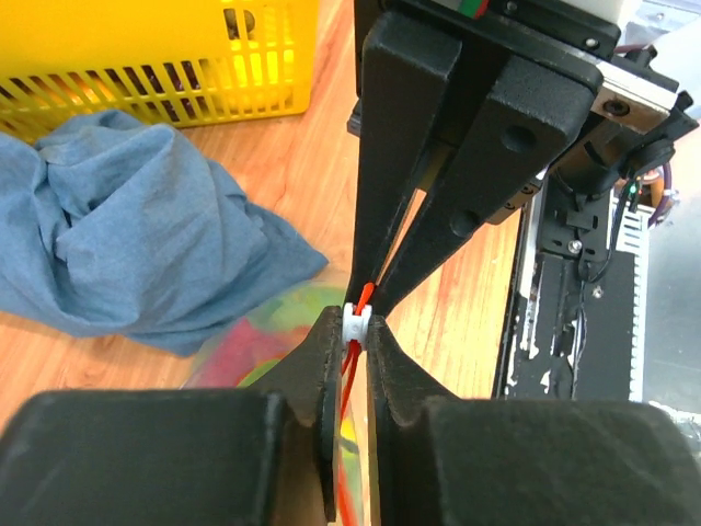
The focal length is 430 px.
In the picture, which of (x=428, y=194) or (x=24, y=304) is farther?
(x=24, y=304)

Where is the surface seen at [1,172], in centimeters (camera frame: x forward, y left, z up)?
(30.3, 25.5, 6.8)

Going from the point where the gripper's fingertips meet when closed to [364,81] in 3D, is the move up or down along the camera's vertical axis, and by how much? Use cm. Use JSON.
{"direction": "up", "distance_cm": 6.4}

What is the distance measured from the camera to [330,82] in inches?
19.57

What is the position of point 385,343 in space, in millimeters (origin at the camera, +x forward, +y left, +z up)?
(110, -7, -20)

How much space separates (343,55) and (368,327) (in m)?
0.467

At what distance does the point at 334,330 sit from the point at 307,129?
396 millimetres

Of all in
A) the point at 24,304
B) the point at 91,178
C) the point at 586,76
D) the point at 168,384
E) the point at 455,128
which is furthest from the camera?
the point at 168,384

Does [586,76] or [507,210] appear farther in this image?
[507,210]

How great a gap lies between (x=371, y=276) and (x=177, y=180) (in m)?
0.243

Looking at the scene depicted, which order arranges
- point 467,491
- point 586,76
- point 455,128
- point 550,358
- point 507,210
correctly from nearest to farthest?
point 467,491 → point 586,76 → point 455,128 → point 507,210 → point 550,358

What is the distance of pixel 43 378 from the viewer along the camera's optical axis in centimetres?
37.9

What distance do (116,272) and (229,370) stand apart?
13.0cm

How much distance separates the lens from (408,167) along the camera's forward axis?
0.390 ft

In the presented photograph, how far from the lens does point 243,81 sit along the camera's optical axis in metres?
0.403

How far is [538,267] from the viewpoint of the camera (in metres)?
0.442

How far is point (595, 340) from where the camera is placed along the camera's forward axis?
0.416 metres

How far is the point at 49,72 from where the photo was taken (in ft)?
1.137

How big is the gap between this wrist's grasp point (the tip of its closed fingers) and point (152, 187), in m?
0.218

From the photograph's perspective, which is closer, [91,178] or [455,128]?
[455,128]

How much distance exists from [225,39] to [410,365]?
0.347 m

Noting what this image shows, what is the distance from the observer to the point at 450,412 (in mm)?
34

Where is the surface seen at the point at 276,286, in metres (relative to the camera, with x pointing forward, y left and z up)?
(0.398, 0.075, -0.018)

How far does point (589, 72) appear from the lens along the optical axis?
91mm

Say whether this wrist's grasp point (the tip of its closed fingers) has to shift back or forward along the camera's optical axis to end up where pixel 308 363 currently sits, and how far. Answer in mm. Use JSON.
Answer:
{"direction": "back", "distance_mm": 54}

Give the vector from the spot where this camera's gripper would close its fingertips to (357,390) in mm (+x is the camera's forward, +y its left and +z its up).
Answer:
(239, -1, -94)

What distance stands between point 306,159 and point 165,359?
0.807 ft
